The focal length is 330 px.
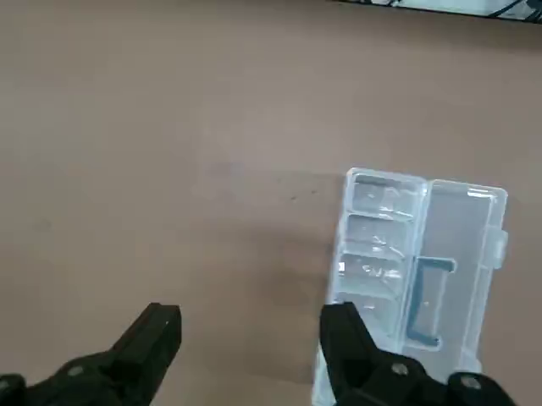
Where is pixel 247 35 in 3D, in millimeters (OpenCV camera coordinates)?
(-44, -289, 548)

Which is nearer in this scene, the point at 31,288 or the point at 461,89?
the point at 461,89

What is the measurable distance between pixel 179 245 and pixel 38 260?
27.5 centimetres

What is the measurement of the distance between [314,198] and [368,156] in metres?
0.114

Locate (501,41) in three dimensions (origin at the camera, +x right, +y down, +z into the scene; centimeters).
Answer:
(36.5, -26.4, 52.0)

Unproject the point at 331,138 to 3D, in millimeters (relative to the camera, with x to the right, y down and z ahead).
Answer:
(97, -115, 551)

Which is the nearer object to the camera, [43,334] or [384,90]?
[384,90]

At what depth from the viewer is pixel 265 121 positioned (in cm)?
55.7

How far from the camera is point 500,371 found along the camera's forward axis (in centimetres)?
55.8

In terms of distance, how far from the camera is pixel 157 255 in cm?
58.8

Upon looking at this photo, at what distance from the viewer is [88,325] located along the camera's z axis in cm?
60.9

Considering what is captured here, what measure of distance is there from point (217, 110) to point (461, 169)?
421mm

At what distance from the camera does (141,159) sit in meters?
0.577

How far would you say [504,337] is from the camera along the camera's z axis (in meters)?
0.554

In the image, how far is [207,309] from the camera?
1.930 feet

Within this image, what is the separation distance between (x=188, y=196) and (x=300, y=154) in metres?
0.208

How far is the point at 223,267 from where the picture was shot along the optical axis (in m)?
0.580

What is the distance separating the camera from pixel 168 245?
585 mm

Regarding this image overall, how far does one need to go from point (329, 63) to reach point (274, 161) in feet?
0.611

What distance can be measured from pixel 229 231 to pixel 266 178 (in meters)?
0.112
